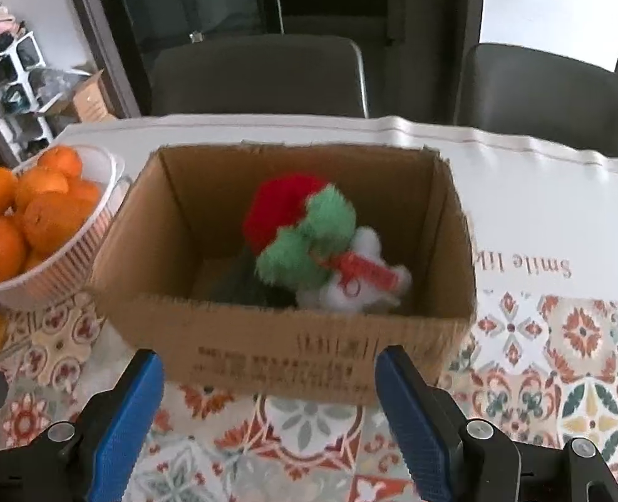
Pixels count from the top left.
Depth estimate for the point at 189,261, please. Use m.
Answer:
0.373 m
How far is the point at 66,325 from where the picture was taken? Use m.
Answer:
0.367 m
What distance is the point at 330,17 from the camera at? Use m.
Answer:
2.727 m
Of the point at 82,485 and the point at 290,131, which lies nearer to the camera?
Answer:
the point at 82,485
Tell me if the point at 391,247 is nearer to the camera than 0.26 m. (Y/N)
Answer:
N
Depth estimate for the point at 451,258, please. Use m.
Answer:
0.244 m
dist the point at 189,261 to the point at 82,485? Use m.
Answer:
0.325 m
